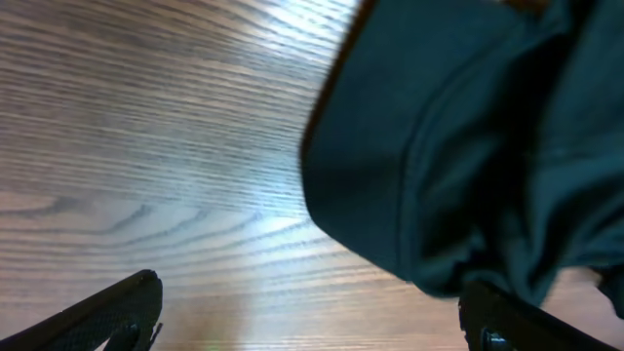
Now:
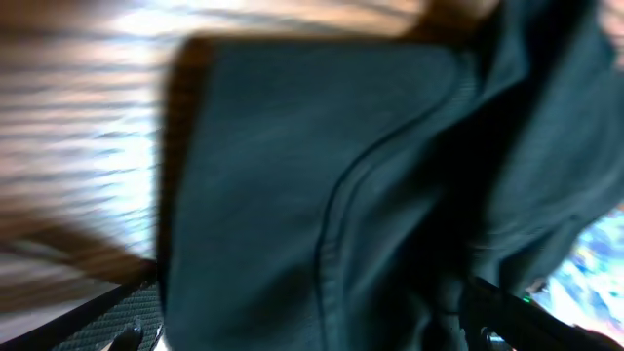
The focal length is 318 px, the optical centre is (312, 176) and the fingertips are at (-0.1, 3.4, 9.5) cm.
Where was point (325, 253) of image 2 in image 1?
[412, 150]
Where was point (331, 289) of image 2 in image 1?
[411, 175]
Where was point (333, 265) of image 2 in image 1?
[416, 161]
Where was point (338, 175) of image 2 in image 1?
[431, 91]
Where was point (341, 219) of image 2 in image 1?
[427, 128]
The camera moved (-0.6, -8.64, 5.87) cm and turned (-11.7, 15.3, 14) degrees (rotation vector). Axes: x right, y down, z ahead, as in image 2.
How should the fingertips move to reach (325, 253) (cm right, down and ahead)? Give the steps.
In image 1: (412, 150)
Lens distortion: small
Corrected for the turn = (412, 150) rotated by (11.7, -15.3, -14) degrees = (310, 72)
Shift in y = 72 - 253 = -181 px
Pixels from centre = 72 - 176 = -104 px
Depth = (focal length * move down - pixels from centre * move ahead) / shift = (318 * (-8.64) - (-104) * 5.87) / (-181) = (-2747.52 - (-610.48)) / (-181) = -2137.04 / (-181) = 11.8 cm
Right of the camera = (x - centre x) * depth / focal length = (325 - 312) * 11.8 / 318 = 0.5 cm
Down from the camera = (y - centre y) * depth / focal length = (253 - 176) * 11.8 / 318 = 2.9 cm
Offset = (right, down, depth) - fingertips = (0.5, 2.9, 11.8) - (-0.1, 3.4, 9.5) = (0.6, -0.5, 2.3) cm
Is that point where the fingertips would close? no
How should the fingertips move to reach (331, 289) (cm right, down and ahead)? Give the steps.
In image 1: (411, 175)
Lens distortion: small
Corrected for the turn = (411, 175) rotated by (11.7, -15.3, -14) degrees = (314, 97)
Shift in y = 97 - 289 = -192 px
Pixels from centre = 97 - 176 = -79 px
Depth = (focal length * move down - pixels from centre * move ahead) / shift = (318 * (-8.64) - (-79) * 5.87) / (-192) = (-2747.52 - (-463.73)) / (-192) = -2283.79 / (-192) = 11.9 cm
Right of the camera = (x - centre x) * depth / focal length = (331 - 312) * 11.9 / 318 = 0.7 cm
Down from the camera = (y - centre y) * depth / focal length = (289 - 176) * 11.9 / 318 = 4.2 cm
Offset = (right, down, depth) - fingertips = (0.7, 4.2, 11.9) - (-0.1, 3.4, 9.5) = (0.8, 0.8, 2.4) cm
Is that point where the fingertips would close? no
